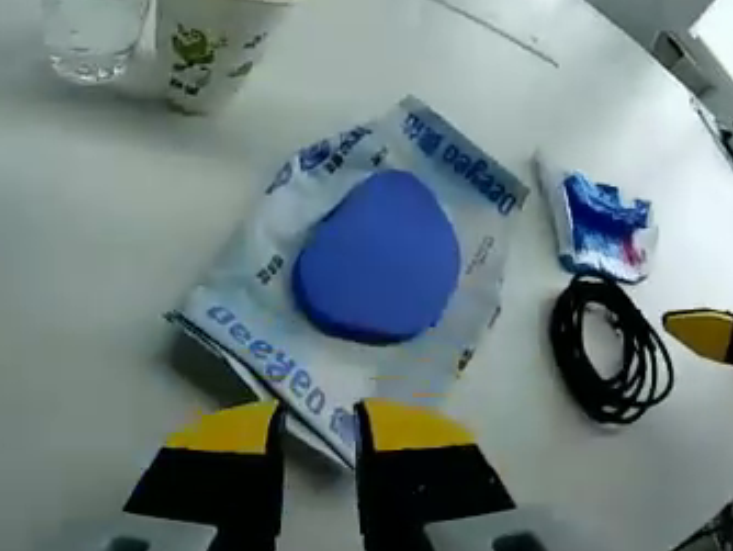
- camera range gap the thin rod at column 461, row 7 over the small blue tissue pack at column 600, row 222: 13.0 centimetres.
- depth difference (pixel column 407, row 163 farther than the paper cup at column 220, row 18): 10.2 centimetres.
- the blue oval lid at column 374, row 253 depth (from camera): 22.3 centimetres.
